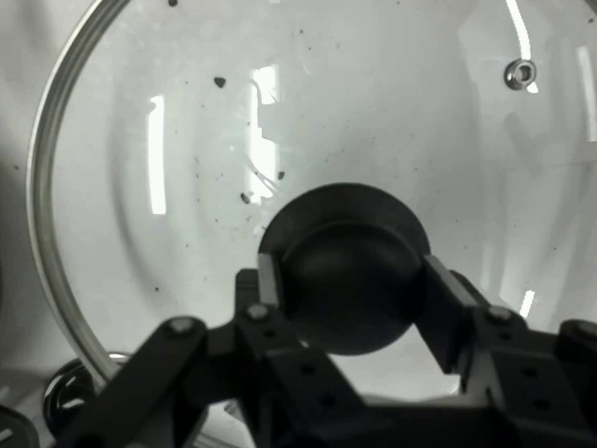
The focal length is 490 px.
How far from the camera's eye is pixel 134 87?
0.800ft

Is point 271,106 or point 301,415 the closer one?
point 301,415

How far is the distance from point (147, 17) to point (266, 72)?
6.3 centimetres

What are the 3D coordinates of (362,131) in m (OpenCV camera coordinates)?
(0.033, -0.048, 0.260)

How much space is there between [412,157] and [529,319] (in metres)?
0.119

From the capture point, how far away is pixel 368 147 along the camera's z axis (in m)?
0.263

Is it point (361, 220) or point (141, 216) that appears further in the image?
point (141, 216)

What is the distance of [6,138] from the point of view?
24.9 centimetres

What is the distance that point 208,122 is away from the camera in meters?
0.253

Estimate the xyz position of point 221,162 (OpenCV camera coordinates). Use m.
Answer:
(-0.041, -0.033, 0.261)

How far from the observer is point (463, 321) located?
0.445ft

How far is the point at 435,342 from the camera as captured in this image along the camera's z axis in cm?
15.2

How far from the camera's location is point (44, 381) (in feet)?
0.996

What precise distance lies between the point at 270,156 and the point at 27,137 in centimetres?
12.9

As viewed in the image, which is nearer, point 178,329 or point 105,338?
point 178,329

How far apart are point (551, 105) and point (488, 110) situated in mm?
30

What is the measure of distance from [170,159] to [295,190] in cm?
6.9

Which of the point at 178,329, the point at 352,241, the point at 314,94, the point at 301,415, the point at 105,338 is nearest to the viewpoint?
the point at 301,415

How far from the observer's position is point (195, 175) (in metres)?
0.263

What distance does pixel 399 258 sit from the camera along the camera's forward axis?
15.5 centimetres

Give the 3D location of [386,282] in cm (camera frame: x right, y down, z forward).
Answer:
(2.7, 1.8, 15.4)

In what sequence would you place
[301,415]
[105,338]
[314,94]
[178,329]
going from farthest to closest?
[105,338] > [314,94] > [178,329] > [301,415]
